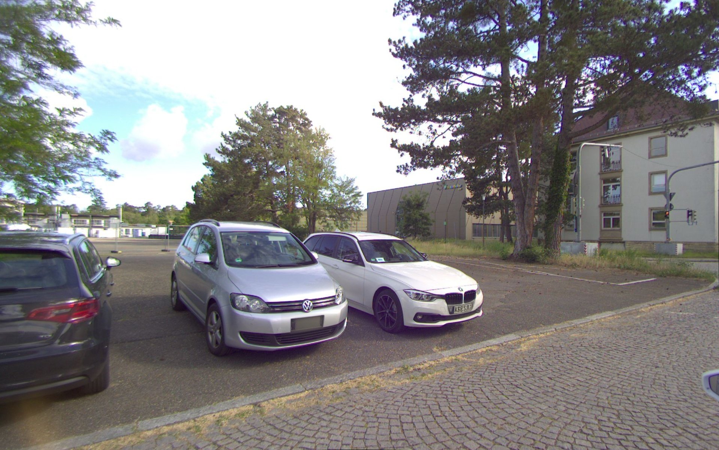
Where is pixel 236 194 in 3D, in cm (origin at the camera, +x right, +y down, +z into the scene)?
(-1498, -380, 4387)

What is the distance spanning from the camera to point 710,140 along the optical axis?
3368 cm

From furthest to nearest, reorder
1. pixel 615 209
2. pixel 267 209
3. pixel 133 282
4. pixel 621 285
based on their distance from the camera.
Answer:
pixel 267 209
pixel 615 209
pixel 621 285
pixel 133 282

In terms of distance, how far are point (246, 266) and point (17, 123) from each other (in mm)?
6407

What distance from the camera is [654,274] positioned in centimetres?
1283

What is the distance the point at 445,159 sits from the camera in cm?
1484

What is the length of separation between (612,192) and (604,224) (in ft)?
18.1

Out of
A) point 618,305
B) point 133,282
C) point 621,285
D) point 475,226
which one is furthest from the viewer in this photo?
point 475,226

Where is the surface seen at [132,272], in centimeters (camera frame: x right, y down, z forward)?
(-654, 123, 1046)

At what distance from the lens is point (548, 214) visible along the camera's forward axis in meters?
18.2

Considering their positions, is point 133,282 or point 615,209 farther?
point 615,209

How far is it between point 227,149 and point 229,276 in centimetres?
4840

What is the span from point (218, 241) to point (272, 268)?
103 cm

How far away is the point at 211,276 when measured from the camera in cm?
474

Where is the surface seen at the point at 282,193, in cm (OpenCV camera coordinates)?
(-963, -398, 4479)

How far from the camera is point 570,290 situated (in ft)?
31.4

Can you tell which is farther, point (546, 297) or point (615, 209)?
point (615, 209)

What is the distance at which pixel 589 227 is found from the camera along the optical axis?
1649 inches

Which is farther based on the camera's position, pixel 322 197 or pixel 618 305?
pixel 322 197

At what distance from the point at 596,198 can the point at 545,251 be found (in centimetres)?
2909

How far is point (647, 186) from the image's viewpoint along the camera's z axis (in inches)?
1472

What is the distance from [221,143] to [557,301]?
47554 mm

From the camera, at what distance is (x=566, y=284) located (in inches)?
410
